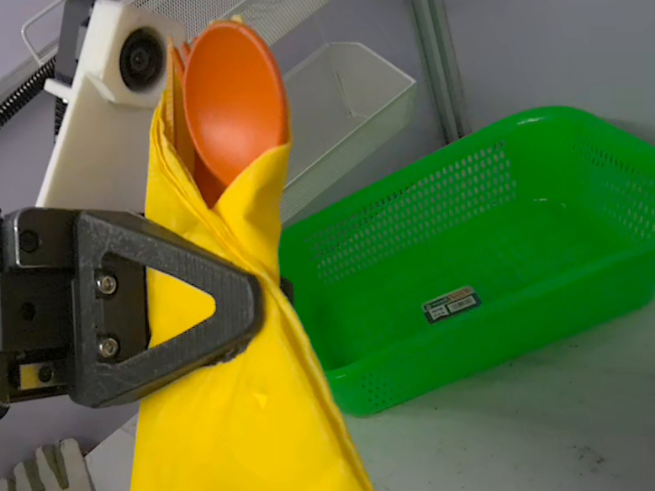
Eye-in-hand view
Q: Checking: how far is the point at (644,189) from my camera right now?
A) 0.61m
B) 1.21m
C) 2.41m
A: A
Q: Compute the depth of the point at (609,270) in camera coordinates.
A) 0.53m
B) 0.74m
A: A
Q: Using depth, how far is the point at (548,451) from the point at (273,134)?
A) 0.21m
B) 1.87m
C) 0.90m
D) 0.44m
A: D
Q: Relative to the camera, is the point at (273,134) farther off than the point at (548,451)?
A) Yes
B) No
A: B
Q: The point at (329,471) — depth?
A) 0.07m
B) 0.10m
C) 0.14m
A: C
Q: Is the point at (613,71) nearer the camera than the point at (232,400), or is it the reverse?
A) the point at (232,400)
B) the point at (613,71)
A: A
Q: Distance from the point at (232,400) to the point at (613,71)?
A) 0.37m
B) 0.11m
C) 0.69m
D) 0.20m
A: C
